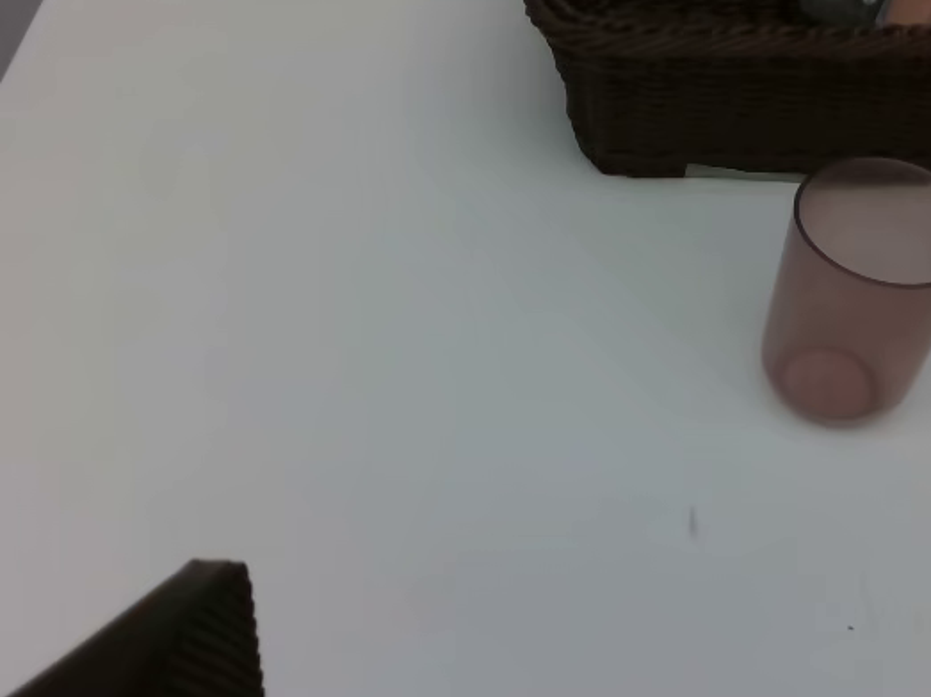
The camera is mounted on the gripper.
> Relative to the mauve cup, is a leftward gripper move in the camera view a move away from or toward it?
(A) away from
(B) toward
A
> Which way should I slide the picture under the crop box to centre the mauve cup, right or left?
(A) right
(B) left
B
